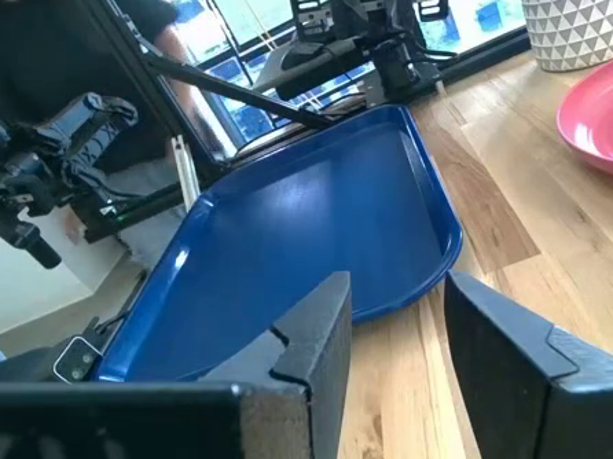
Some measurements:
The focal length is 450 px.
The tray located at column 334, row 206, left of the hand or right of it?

Left

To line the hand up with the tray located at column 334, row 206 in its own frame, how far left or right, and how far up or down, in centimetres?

Left by 4.1 centimetres, then down by 12.3 centimetres

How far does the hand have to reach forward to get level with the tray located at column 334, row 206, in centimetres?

40.2 centimetres

